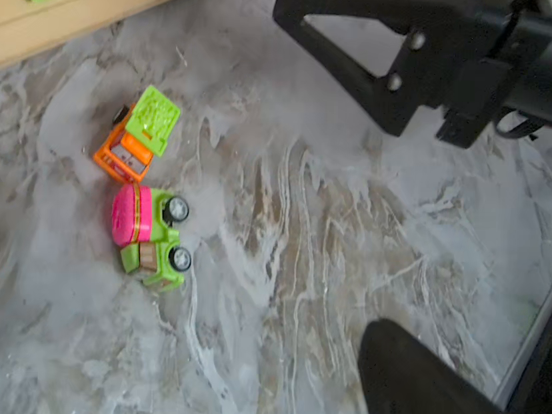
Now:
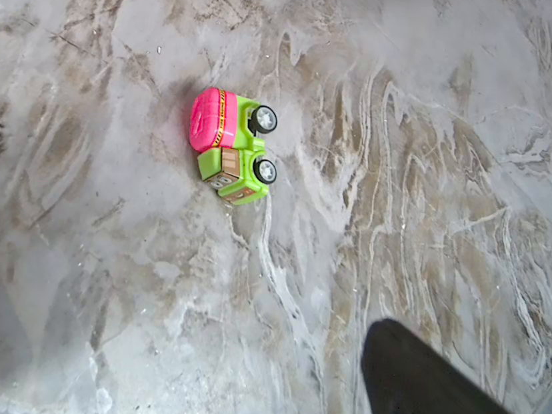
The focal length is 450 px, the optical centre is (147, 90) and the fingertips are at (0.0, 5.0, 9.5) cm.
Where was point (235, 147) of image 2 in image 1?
[151, 241]
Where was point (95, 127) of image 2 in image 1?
[21, 235]
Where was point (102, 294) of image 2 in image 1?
[30, 402]
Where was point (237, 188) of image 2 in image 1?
[157, 279]
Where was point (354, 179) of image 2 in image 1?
[276, 250]
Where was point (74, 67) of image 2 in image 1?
[0, 177]
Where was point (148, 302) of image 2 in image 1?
[77, 404]
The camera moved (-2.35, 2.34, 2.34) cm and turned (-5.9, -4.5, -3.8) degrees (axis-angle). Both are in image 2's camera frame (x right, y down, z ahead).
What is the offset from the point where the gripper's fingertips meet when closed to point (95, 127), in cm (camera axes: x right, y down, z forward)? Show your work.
In image 1: (21, 235)
Lens distortion: small, but non-square pixels can throw off triangulation
Depth ≈ 20.9 cm
Right of the camera = (x - centre x) · depth / focal length = (95 - 147) · 20.9 / 450 = -2.4 cm
Down from the camera = (y - centre y) · depth / focal length = (127 - 90) · 20.9 / 450 = 1.7 cm
Offset = (right, down, depth) - fingertips = (-2.4, 1.7, 20.9) - (0.0, 5.0, 9.5) = (-2.4, -3.3, 11.4) cm
Between the fingers? no
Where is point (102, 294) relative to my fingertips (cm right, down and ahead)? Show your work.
In image 1: (30, 402)
Lens distortion: small
Corrected for the turn = (30, 402) rotated by (5.9, 4.5, 3.8) degrees = (56, 327)
Parallax in x = 56 - 102 = -46 px
Pixels from centre = 56 - 147 = -91 px
Depth = (focal length · move right - pixels from centre · move ahead) / parallax = (450 · (-2.35) - (-91) · 2.34) / (-46) = (-1057.5 - (-212.94)) / (-46) = -844.56 / (-46) = 18.4 cm
Right of the camera ≈ -1.8 cm
Down from the camera ≈ 7.8 cm
Offset = (right, down, depth) - fingertips = (-1.8, 7.8, 18.4) - (0.0, 5.0, 9.5) = (-1.8, 2.8, 8.9) cm
Between the fingers? no
